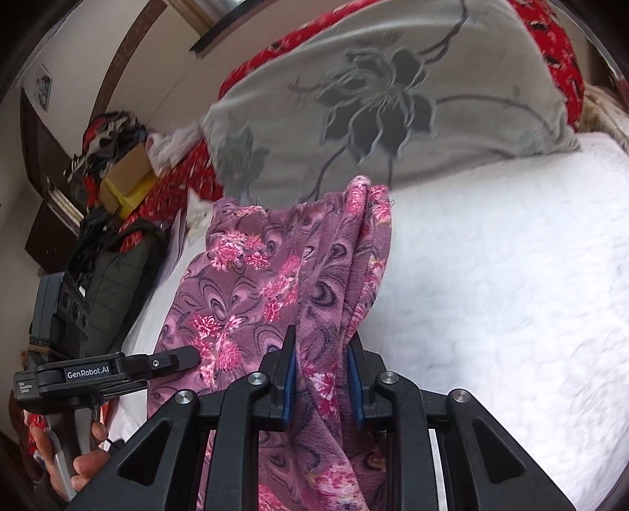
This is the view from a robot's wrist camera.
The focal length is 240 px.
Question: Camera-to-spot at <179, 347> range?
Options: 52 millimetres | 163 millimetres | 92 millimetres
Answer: 163 millimetres

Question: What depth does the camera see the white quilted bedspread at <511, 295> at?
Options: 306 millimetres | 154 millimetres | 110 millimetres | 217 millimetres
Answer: 154 millimetres

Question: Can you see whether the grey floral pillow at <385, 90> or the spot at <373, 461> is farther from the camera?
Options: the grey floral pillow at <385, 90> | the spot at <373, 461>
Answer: the grey floral pillow at <385, 90>

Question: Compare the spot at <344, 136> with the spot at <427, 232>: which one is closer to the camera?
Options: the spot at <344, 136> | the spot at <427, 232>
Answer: the spot at <427, 232>

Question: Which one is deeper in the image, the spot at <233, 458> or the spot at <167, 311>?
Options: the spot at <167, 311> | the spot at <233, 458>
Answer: the spot at <167, 311>

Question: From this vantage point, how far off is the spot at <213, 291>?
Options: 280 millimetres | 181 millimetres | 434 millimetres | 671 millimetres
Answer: 181 millimetres

